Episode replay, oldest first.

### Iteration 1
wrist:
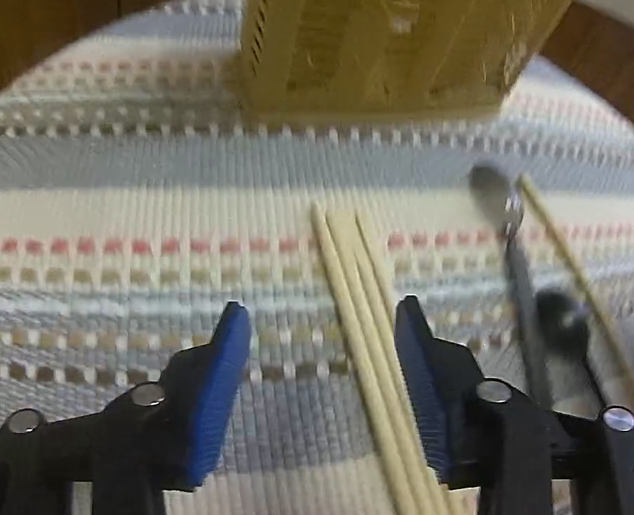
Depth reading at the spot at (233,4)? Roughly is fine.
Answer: 279 millimetres
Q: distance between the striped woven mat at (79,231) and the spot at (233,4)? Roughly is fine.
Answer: 213 millimetres
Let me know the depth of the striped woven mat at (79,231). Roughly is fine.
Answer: 172 millimetres

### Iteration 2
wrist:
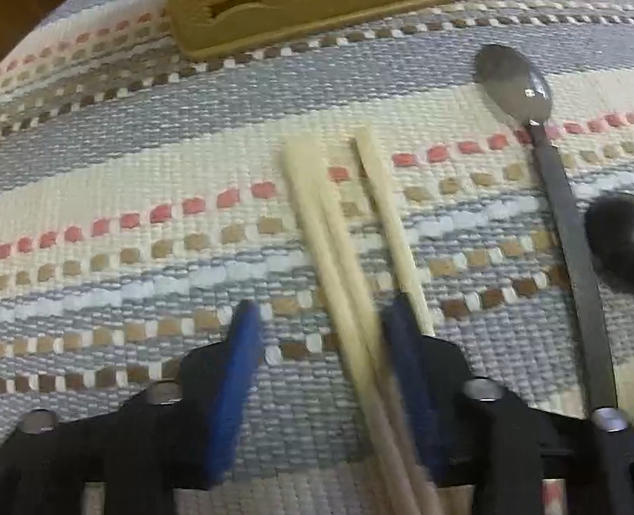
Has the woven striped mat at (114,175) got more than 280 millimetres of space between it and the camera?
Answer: no
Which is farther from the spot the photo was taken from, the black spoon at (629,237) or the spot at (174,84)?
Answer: the spot at (174,84)
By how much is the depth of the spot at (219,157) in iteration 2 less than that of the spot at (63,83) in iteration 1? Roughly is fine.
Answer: 51 millimetres
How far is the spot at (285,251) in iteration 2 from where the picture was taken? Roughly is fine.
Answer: 143 millimetres
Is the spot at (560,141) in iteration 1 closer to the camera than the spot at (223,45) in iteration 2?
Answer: no
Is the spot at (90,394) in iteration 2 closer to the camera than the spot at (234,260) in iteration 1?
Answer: yes
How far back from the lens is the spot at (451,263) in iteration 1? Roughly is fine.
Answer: 207 millimetres
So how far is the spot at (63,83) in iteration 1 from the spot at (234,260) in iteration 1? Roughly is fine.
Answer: 155 millimetres
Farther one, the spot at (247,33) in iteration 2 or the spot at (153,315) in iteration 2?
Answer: the spot at (247,33) in iteration 2
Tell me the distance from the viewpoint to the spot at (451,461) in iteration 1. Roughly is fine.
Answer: 69 millimetres
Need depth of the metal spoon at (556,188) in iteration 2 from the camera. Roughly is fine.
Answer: 141 millimetres
